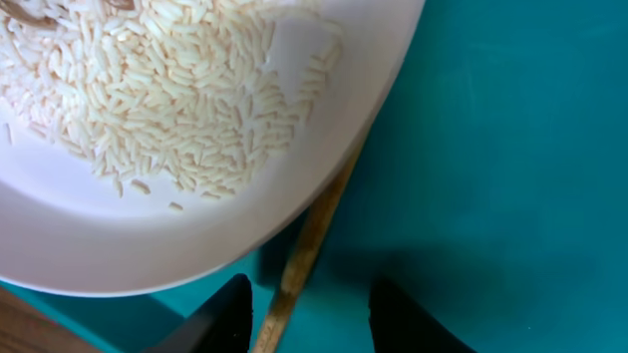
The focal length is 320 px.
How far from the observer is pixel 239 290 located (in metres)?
0.084

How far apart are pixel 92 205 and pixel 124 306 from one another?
37 millimetres

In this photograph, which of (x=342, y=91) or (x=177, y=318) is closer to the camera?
(x=342, y=91)

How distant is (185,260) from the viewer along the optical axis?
0.085 meters

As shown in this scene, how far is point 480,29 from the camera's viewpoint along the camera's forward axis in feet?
0.255

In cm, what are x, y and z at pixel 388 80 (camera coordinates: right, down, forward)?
(1.5, -2.0, 6.6)

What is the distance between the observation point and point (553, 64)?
0.077 m

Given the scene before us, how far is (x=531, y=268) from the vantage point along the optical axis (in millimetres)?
89

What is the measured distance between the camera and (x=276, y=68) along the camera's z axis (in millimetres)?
81

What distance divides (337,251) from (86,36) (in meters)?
0.090

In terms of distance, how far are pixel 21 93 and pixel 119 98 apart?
3.1cm

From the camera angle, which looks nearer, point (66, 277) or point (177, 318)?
point (66, 277)

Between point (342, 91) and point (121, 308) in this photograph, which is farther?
point (121, 308)

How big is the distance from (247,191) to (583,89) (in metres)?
0.088

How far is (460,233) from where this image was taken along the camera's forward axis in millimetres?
90

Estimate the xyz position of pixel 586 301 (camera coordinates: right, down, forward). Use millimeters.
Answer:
(75, 34, 89)

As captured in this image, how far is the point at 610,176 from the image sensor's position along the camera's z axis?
8.1 cm

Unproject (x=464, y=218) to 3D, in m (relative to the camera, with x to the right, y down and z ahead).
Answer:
(0.041, 0.012, 0.089)

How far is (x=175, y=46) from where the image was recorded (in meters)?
0.080

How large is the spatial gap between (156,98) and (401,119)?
0.216ft
